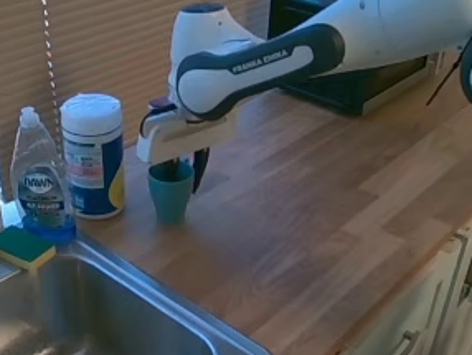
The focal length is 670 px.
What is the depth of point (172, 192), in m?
1.174
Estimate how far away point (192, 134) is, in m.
1.122
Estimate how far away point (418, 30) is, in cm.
77.4
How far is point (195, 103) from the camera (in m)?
0.936
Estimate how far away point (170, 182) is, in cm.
116.2
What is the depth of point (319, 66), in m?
0.831
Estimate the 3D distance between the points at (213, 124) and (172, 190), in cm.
13.7
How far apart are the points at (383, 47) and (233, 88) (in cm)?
19.8
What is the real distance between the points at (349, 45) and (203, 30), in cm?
25.3
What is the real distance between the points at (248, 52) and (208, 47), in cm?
14.7
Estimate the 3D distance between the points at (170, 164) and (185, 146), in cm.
4.1
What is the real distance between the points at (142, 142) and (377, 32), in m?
0.420
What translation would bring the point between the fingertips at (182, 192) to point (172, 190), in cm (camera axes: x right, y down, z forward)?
-1.9, -0.4, -3.7
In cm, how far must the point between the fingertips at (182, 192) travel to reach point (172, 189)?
4.5
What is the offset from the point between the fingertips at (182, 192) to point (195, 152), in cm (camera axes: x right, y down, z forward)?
2.2, -7.1, -2.4
